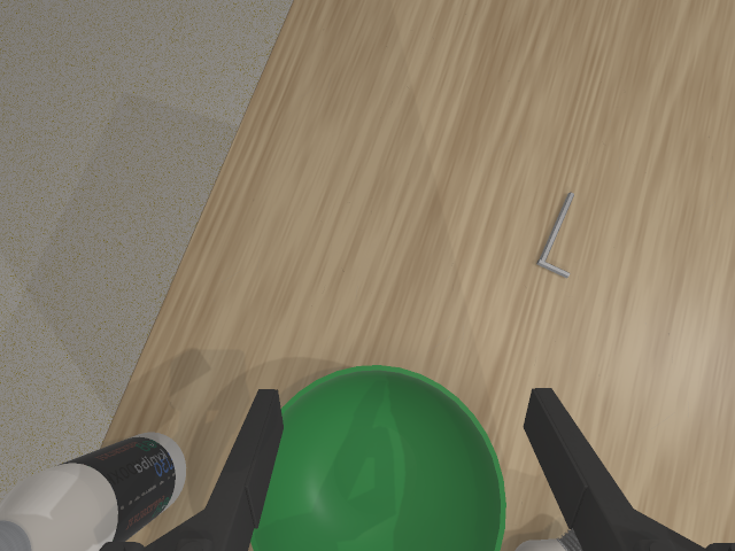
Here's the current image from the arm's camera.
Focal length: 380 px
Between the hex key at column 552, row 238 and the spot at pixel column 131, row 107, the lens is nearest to the hex key at column 552, row 238.
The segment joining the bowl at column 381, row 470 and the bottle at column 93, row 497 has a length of 16.6 cm.
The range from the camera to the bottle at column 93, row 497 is 18.9 cm.
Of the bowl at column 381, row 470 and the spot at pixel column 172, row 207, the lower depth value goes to the bowl at column 381, row 470.
